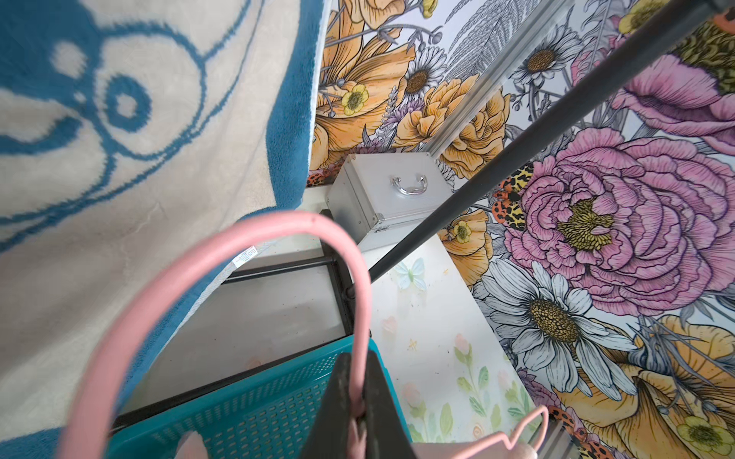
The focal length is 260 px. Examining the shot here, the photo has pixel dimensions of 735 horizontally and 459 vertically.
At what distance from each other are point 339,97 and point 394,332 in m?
0.47

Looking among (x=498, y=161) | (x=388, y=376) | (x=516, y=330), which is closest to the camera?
(x=498, y=161)

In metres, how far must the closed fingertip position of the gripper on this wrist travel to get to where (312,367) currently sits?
0.35

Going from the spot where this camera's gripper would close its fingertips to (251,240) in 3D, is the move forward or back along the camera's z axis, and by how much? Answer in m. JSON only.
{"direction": "back", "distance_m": 0.043}

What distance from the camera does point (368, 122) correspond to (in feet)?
1.90

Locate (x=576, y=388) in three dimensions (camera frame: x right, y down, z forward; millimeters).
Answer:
(506, 364, 600)

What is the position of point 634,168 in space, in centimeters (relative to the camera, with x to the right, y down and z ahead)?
(49.7, -9.0, 46.6)

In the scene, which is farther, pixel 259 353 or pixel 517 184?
pixel 517 184

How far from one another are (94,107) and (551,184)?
28.00 inches

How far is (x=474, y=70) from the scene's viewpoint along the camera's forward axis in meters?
0.60

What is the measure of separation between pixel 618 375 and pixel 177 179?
81.5 cm

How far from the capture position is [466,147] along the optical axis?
0.72m

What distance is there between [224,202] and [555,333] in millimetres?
759

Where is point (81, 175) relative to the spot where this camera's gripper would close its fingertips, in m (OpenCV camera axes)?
(-0.105, -0.067, 0.002)

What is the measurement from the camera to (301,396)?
43.8 centimetres

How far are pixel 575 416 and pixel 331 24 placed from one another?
0.92 metres

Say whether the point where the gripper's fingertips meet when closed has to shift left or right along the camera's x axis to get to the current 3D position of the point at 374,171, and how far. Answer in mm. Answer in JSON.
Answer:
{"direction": "right", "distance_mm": 32}

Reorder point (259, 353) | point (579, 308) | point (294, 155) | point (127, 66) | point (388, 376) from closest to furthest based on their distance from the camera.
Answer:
1. point (127, 66)
2. point (294, 155)
3. point (259, 353)
4. point (388, 376)
5. point (579, 308)

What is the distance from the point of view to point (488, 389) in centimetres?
59.9

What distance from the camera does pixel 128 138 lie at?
103mm

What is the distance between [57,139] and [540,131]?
0.931 ft

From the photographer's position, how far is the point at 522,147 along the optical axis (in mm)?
226

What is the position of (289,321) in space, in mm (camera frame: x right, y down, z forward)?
(-135, 177, 492)

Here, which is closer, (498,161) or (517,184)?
(498,161)

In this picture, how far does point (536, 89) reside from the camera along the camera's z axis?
56.6 centimetres

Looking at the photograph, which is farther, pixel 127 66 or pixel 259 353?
pixel 259 353

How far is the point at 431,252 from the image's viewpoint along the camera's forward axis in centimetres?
74.1
